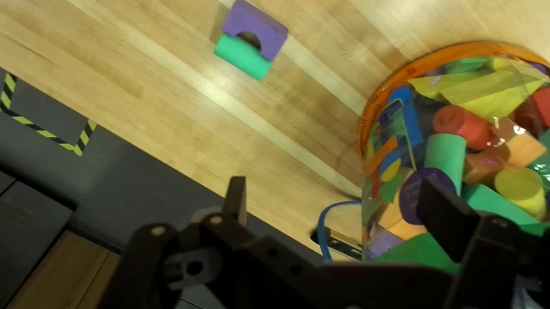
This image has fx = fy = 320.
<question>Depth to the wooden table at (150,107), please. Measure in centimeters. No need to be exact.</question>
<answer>51 cm</answer>
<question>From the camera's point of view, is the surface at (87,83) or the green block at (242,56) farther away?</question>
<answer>the surface at (87,83)</answer>
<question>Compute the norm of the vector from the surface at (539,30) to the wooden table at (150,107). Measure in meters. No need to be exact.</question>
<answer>0.56 m</answer>
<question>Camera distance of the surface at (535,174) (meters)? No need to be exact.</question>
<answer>0.32 m</answer>
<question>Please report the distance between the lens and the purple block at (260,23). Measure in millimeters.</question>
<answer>388 mm</answer>
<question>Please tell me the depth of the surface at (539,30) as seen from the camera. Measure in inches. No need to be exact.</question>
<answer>16 in</answer>
